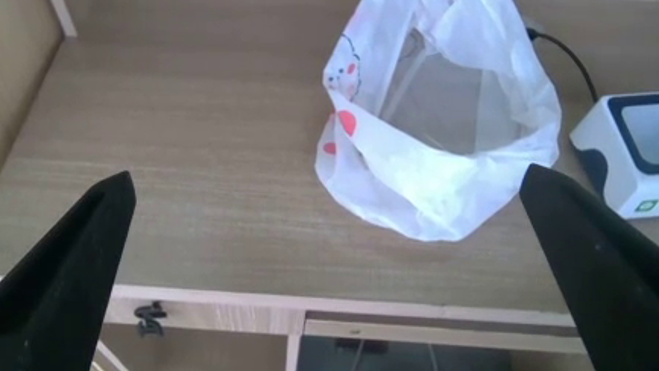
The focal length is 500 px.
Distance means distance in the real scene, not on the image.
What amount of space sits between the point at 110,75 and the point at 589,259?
568 mm

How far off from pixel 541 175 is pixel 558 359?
3.075ft

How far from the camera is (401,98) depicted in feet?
1.90

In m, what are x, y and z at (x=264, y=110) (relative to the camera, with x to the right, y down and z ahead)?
(-0.073, -0.082, 0.558)

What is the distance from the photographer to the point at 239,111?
1.812 feet

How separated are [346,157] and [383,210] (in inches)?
2.45

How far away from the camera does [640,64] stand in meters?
0.67

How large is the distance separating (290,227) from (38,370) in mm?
398

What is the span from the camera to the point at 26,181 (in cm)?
46.8

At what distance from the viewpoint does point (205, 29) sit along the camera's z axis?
62.8 centimetres

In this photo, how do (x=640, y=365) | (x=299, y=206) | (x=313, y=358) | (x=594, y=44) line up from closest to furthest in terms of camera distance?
(x=640, y=365)
(x=299, y=206)
(x=594, y=44)
(x=313, y=358)

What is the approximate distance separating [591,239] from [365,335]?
0.48 meters

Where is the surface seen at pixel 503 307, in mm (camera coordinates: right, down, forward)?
(149, 107, 452)

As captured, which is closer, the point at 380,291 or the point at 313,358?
the point at 380,291

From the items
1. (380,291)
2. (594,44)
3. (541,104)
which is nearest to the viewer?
(380,291)

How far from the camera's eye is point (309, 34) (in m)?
0.64

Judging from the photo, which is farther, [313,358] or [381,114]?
[313,358]

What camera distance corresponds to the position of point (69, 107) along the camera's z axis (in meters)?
0.53

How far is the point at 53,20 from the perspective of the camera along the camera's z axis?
0.57 metres

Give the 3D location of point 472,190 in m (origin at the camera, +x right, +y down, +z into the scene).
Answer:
(0.119, 0.005, 0.440)

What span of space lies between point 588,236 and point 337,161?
37.0 centimetres

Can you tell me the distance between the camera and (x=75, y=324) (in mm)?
88

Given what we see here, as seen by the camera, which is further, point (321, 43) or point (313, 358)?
point (313, 358)
